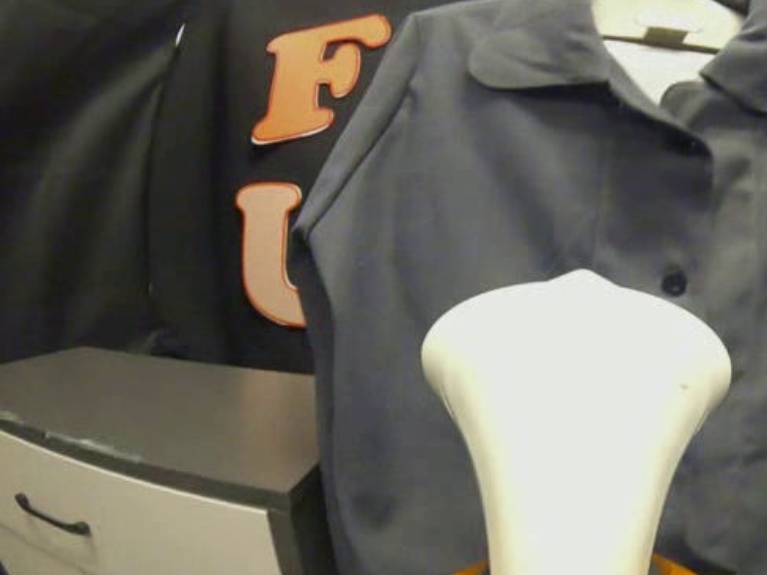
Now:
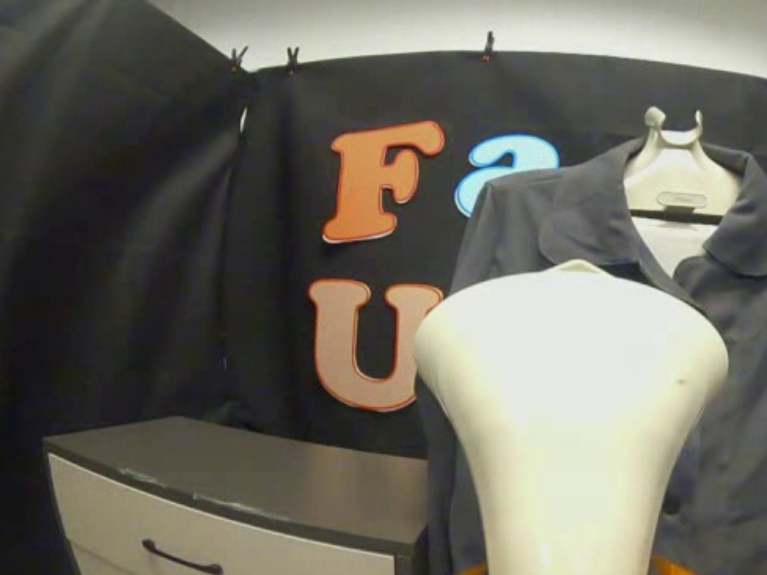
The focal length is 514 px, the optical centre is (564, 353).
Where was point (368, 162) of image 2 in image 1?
[305, 59]
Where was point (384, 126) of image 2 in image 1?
[325, 23]
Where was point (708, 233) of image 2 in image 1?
[705, 60]
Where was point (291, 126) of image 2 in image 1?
[229, 36]
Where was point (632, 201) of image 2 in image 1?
[602, 23]
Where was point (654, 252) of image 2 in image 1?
[632, 74]
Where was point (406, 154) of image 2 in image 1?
[347, 48]
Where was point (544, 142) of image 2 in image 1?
hidden
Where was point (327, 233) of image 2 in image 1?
[257, 134]
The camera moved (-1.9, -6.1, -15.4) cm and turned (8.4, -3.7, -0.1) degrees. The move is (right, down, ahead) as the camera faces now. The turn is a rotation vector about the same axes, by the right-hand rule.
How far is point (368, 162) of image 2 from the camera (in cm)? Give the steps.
In image 1: (305, 59)
Lens distortion: too large to triangulate
Depth: about 113.8 cm
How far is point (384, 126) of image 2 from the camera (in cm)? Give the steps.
In image 1: (325, 23)
Lens distortion: too large to triangulate
Depth: about 114.9 cm
